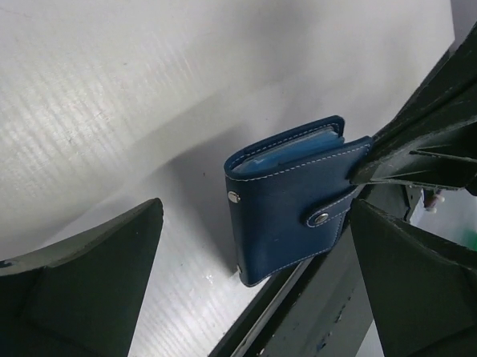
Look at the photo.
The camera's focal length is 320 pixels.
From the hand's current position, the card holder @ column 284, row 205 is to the right.
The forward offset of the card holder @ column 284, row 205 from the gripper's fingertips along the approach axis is 1.2 cm.
